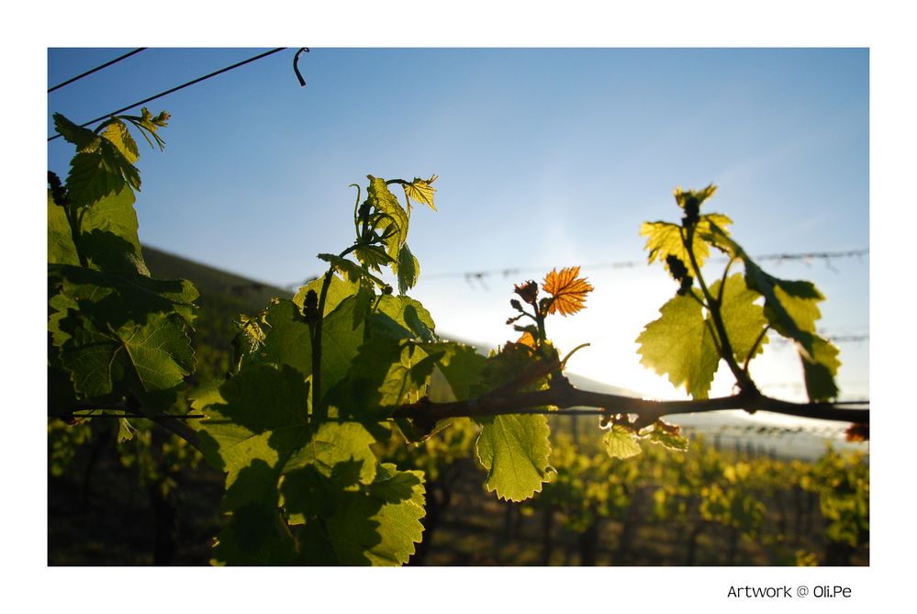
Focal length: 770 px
farther from camera: the vine branch or the spot at (105, 252)?
=> the spot at (105, 252)
What's the distance from my viewpoint to the leaf stem @ (317, 342)?
=> about 0.586 m
Give the depth of the grapevine leaf @ (276, 427) relative to the camera.
=> about 0.555 m
what depth is the spot at (685, 363) at
=> about 0.626 m
camera to the spot at (262, 401) distance pls
=> about 0.553 m
distance from camera to the spot at (101, 361)?
=> about 0.691 m
